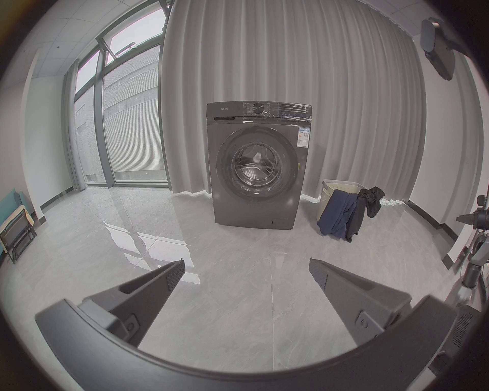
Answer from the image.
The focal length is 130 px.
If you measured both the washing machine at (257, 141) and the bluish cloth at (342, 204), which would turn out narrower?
the bluish cloth
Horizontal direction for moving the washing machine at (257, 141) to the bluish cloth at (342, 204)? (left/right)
right
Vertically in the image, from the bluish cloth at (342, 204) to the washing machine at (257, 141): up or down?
up
